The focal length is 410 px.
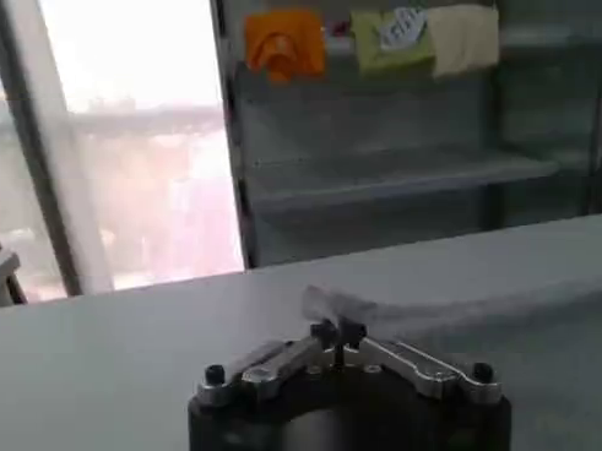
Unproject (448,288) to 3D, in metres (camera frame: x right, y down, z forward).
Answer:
(0.154, 0.066, 0.419)

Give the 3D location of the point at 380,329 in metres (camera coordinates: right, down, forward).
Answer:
(0.072, 0.093, 0.361)

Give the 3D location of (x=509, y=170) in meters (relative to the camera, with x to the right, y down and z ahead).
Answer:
(0.591, -0.154, 1.128)

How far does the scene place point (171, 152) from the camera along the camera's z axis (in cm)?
151.1

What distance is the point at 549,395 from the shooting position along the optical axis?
27.2 centimetres

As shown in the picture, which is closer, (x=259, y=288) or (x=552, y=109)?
(x=259, y=288)

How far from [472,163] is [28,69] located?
148.6 cm

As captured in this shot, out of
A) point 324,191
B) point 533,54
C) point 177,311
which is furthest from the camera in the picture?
point 533,54

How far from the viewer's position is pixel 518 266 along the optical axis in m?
0.45

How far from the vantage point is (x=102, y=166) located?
1504 mm

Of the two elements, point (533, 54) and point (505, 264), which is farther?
point (533, 54)

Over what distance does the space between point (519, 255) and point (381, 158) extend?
89.6cm

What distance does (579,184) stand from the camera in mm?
1118

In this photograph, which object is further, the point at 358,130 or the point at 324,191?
the point at 358,130

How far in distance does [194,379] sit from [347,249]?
121.1cm

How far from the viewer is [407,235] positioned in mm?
1528

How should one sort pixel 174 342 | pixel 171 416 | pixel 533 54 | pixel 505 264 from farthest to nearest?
pixel 533 54 → pixel 505 264 → pixel 174 342 → pixel 171 416

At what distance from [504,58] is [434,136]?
33.3 cm

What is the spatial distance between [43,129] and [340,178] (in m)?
1.08

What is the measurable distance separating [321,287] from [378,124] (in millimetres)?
1086

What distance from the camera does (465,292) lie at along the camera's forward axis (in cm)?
41.1

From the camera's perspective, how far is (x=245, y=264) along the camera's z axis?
1.42 m

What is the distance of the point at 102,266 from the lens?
5.327 feet
